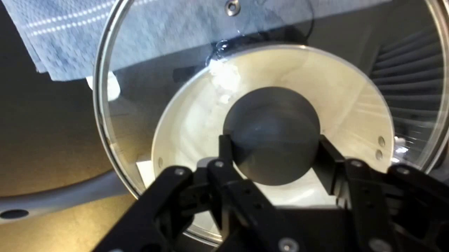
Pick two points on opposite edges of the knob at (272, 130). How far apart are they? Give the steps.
Physical span ≈ 6.2 cm
Edge pixels: (256, 89), (293, 180)
Apparent span = √((293 - 256)² + (180 - 89)²) = 98 px
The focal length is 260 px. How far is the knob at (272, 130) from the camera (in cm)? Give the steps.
Depth = focal length × physical span / apparent span = 260 × 6.2 / 98 = 16.4 cm
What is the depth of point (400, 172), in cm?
11.7
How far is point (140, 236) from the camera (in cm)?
8.1
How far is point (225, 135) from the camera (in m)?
0.16
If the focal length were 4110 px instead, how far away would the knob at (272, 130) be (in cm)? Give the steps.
Depth = focal length × physical span / apparent span = 4110 × 6.2 / 98 = 260.0 cm
